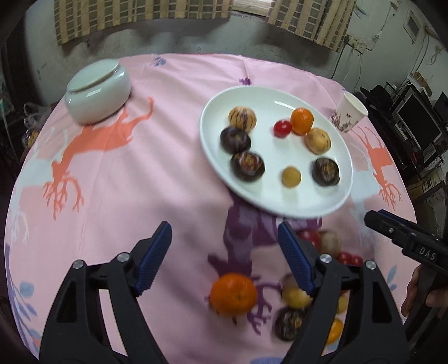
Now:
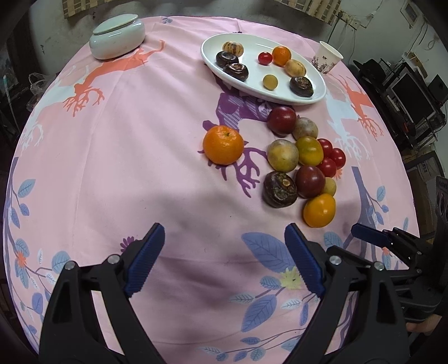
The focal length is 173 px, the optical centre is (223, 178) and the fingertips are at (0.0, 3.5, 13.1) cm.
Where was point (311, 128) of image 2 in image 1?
[333, 245]
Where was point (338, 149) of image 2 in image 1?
[358, 256]
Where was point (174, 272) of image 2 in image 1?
out of view
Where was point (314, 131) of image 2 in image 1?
[336, 248]
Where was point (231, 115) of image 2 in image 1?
[242, 242]
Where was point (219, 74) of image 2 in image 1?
[226, 182]
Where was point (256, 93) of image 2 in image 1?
[276, 211]
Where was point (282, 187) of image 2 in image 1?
[293, 329]
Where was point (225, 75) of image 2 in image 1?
[234, 184]
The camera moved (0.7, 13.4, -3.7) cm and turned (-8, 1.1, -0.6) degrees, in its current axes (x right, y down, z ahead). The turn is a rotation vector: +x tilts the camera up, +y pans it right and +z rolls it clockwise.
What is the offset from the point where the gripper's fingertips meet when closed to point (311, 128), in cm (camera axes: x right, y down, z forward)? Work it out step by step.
In image 1: (333, 245)
Lens distortion: too large to triangulate
Depth by eye: about 21.4 cm
Right of the camera: about 12.4 cm
Down from the camera: about -7.0 cm
From the fingertips = (right, down, depth) - fingertips = (12.4, -7.0, 21.4) - (0.0, 3.5, 13.1) = (12.4, -10.5, 8.3) cm
Would closing now pinch that exact spot? no
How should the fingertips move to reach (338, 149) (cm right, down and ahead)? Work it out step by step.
In image 1: (358, 256)
Lens distortion: too large to triangulate
Depth by eye: about 21.7 cm
Right of the camera: about 17.5 cm
Down from the camera: about -4.4 cm
From the fingertips = (right, down, depth) - fingertips = (17.5, -4.4, 21.7) - (0.0, 3.5, 13.1) = (17.5, -7.9, 8.6) cm
Would closing now pinch that exact spot? no
